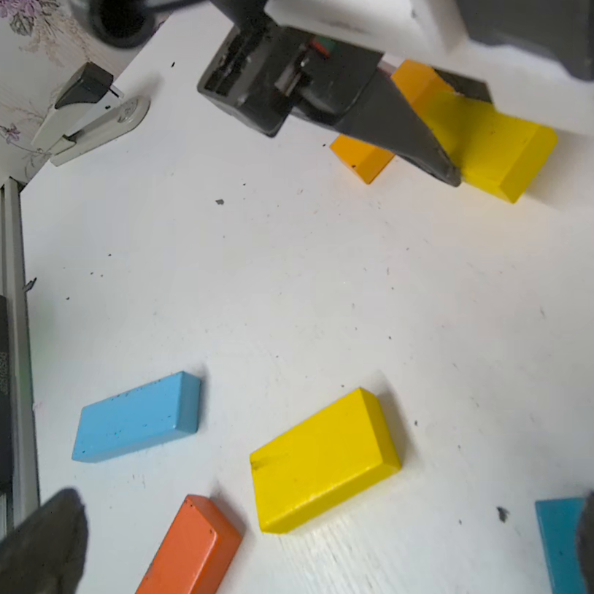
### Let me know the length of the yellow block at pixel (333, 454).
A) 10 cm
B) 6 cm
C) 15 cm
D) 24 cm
B

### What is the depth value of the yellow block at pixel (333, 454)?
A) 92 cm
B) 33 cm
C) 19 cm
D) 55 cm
C

